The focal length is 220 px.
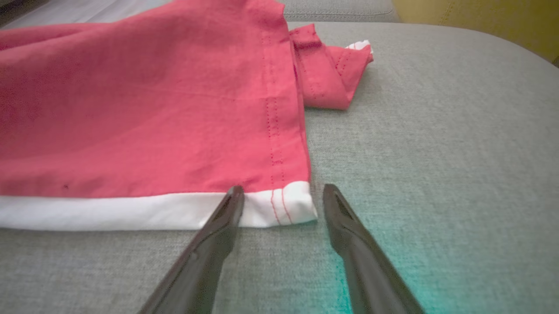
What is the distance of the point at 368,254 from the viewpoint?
0.232 ft

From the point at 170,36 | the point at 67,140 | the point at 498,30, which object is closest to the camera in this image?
the point at 67,140

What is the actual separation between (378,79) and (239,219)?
15.4 centimetres

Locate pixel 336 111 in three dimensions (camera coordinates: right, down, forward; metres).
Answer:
(0.039, -0.043, 0.146)

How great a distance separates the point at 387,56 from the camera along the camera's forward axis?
0.633 feet

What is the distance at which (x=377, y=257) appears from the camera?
0.225 feet

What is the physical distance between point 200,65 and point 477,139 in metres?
0.19

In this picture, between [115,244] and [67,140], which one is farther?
[67,140]

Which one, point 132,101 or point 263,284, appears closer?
point 263,284

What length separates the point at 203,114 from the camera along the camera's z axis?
13.3cm

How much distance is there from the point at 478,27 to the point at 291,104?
463 mm

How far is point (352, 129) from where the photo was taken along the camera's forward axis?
0.447ft

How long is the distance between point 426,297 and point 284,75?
14.0 cm

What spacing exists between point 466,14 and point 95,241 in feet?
1.86

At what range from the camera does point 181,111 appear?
0.439ft

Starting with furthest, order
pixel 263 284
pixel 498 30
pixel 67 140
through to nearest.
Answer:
1. pixel 498 30
2. pixel 67 140
3. pixel 263 284

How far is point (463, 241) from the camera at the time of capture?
9.8cm

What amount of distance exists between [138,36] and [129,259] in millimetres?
136

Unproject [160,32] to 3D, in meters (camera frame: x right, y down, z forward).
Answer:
(-0.080, -0.095, 0.141)

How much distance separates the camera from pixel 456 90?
0.17 meters

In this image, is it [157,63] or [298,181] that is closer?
[298,181]

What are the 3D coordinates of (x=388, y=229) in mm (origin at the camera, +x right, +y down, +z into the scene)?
(51, 26, 101)

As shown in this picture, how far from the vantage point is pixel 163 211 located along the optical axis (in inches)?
3.93
